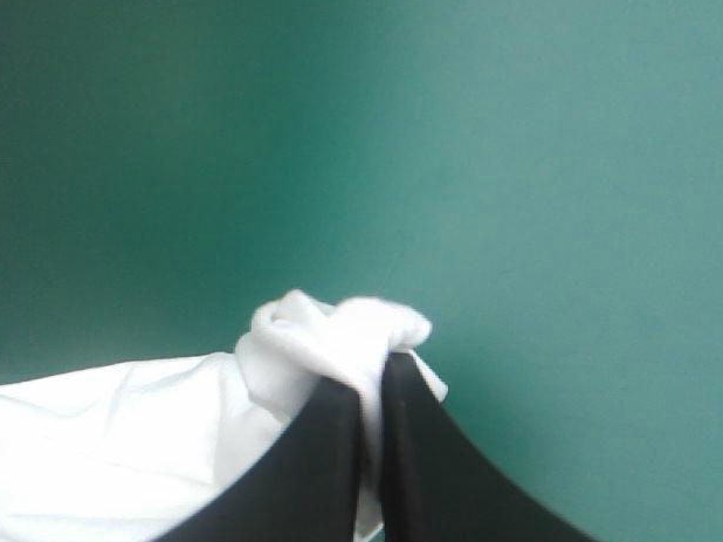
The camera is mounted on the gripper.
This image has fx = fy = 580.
[request] Let me know the depth of the spot at (716, 211). Roughly is fine. Tell me briefly.
[reply] 255 millimeters.
[request] How far off is the spot at (549, 313) from whoever took this picture? Roughly is fine. Tell me briefly.
[reply] 259 millimeters, roughly.
[request] Are the camera and the spot at (122, 385) more than 100 millimeters apart? (Y/N)
[reply] Y
[request] How far is the spot at (123, 406) from me, looking through this camera? Roughly is fine. Tell me briefly.
[reply] The depth is 272 millimeters.
